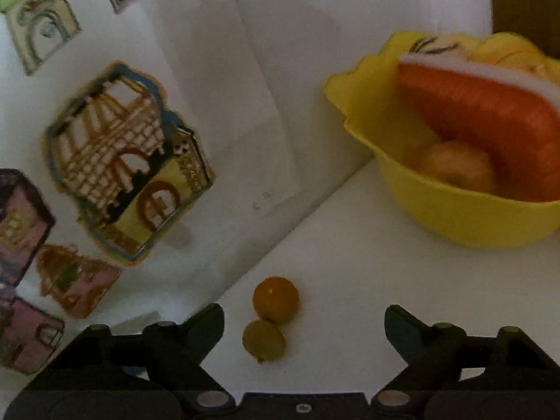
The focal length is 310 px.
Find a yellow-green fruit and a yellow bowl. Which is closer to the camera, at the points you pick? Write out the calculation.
Yellow-green fruit: pixel (264, 340), depth ≈ 19.1 cm
Yellow bowl: pixel (457, 215), depth ≈ 15.4 cm
Comparison: 15.4 < 19.1
Answer: yellow bowl
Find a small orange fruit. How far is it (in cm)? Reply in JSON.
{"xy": [275, 299], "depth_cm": 20.4}
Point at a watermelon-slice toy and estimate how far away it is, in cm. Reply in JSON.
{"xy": [497, 125], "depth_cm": 13.3}
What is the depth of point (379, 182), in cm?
26.6
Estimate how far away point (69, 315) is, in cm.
14.7
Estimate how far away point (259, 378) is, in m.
0.20
